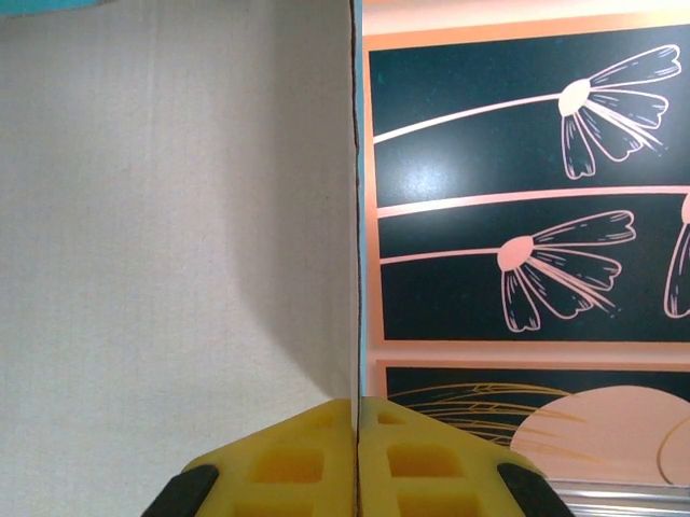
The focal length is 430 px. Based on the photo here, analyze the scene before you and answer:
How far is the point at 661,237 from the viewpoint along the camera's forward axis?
396mm

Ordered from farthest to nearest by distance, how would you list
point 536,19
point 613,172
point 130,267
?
point 613,172 > point 536,19 > point 130,267

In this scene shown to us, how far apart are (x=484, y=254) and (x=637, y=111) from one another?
17.3 centimetres

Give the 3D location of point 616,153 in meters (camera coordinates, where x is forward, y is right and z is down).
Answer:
(0.362, 0.233, -0.094)

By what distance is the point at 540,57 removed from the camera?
0.331 m

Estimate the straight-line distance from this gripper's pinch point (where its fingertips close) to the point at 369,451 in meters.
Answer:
0.026

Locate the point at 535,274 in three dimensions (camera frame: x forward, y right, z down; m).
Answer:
(0.432, 0.194, 0.011)

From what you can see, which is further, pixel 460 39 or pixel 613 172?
pixel 613 172

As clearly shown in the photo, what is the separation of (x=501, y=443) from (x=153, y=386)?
0.542 metres

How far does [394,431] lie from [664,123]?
15.67 inches

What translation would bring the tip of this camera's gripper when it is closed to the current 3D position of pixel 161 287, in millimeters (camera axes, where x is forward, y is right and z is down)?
(60, -68, -26)

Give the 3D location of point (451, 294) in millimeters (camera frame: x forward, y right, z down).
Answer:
(457, 114, 34)

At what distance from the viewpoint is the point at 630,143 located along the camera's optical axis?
356 mm

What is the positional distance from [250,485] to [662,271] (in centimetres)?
48.2

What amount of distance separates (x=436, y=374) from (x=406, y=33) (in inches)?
14.70

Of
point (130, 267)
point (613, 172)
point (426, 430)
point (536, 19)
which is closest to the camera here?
point (426, 430)

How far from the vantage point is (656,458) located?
1.812ft

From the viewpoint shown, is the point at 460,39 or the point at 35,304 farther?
the point at 460,39

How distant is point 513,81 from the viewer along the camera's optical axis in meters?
0.341

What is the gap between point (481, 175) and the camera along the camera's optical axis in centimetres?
38.5

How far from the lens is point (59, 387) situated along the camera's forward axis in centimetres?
15.5

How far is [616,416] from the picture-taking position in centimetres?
52.2

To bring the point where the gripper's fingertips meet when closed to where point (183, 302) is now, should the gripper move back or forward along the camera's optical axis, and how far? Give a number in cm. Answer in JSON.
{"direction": "forward", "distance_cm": 6.0}

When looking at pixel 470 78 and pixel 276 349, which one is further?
pixel 470 78

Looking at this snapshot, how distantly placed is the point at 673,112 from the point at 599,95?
6.1cm

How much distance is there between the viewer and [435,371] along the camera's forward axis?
20.37 inches

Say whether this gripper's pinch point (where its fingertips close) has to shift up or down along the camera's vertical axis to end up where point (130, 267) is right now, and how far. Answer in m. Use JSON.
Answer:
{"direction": "up", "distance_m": 0.033}
